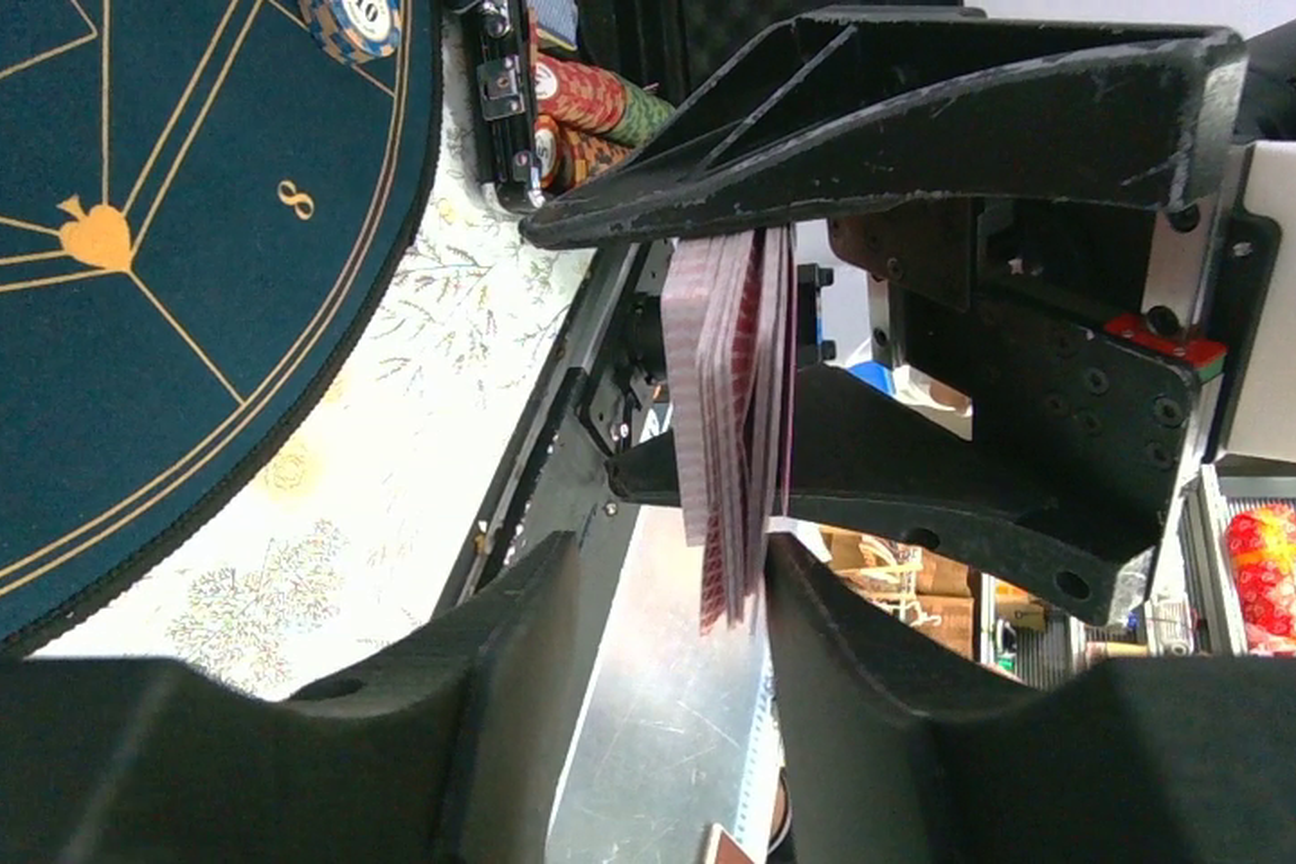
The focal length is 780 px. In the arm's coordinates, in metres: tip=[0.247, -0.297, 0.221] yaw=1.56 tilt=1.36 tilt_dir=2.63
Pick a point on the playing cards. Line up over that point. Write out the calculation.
Playing cards: at (738, 416)
Going straight down, the gripper lands at: (66, 543)
Error right in the image: about -0.011 m (measured in the arm's xy plane; from this camera angle, the point appears right of the landing spot)
Error up in the image: about 0.020 m
Image right, in the arm's axes = (cos(yaw), sin(yaw)) = (cos(1.56), sin(1.56)) = (0.011, 1.000)
Image up, in the arm's axes = (-sin(yaw), cos(yaw)) = (-1.000, 0.011)
Move = error right * image right + error up * image up = -0.011 * (0.011, 1.000) + 0.020 * (-1.000, 0.011) = (-0.020, -0.011) m
Target = tip + move = (0.247, -0.297) + (-0.020, -0.011) = (0.227, -0.308) m
Length of the move = sqrt((-0.020)^2 + (-0.011)^2) = 0.023 m
Lined up before the move (within 0.02 m)? 0.023 >= 0.02, so no
